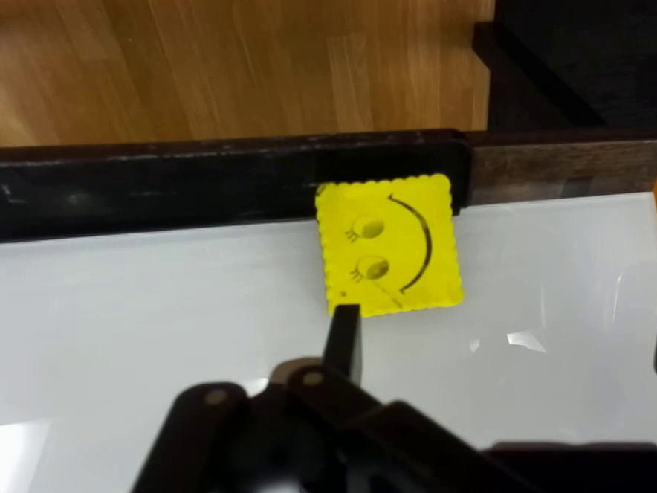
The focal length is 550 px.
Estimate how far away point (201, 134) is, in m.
0.411
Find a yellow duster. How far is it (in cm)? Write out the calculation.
Location: (392, 248)
Opposite edges: (321, 252), (454, 237)
Size in the image = √((454 - 321)² + (252 - 237)²) = 134 px
Physical size ≈ 5.0 cm
Depth = focal length · physical size / size in the image = 550 · 5.0 / 134 = 20.5 cm
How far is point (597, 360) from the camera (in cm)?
23.0
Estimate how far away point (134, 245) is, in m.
0.217
